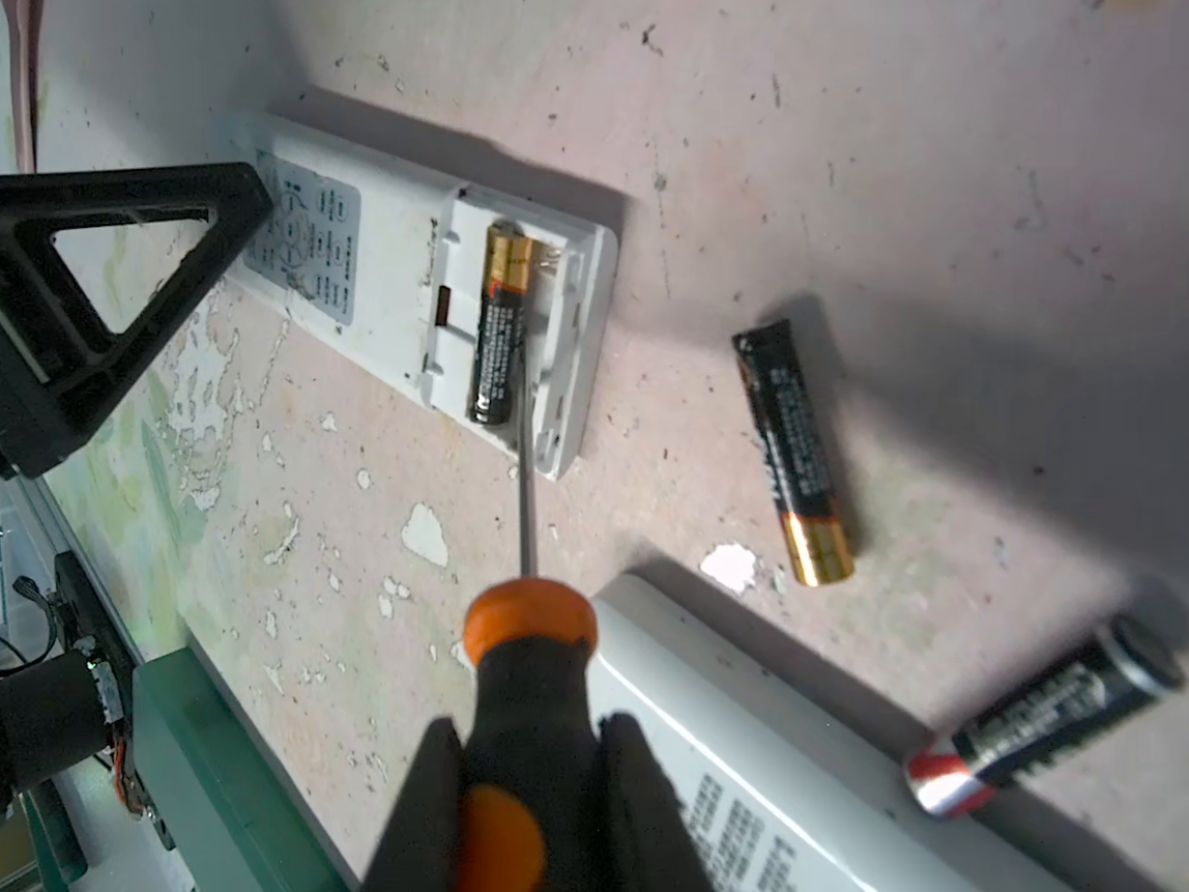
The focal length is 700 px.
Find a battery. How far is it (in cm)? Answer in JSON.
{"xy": [1118, 670], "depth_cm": 9.4}
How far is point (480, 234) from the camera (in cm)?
15.4
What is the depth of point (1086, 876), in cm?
10.8
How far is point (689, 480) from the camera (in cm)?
14.6
